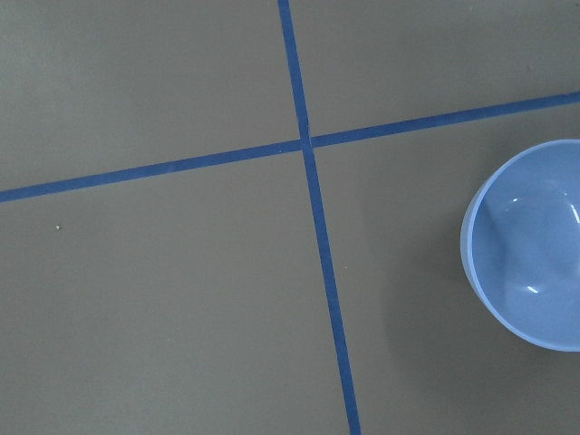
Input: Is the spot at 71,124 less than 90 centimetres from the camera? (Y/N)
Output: Y
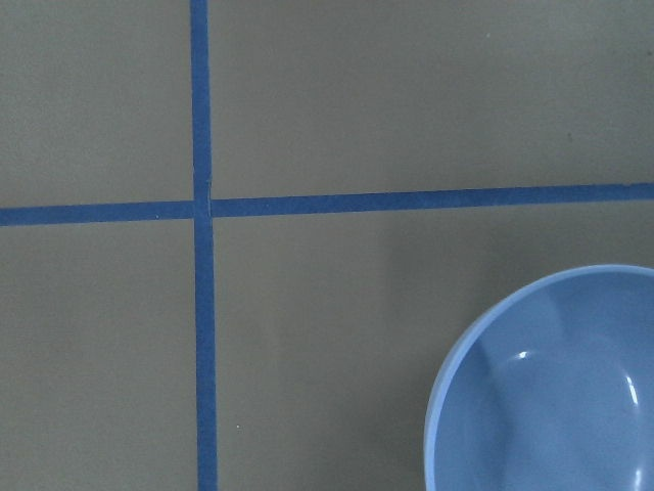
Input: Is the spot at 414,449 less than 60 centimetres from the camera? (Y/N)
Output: Y
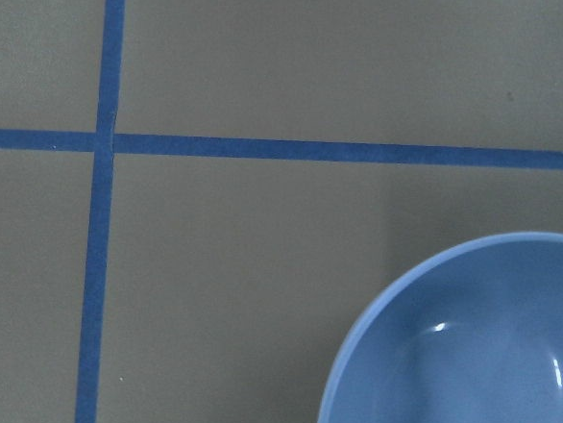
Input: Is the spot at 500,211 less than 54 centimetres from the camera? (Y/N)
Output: Y
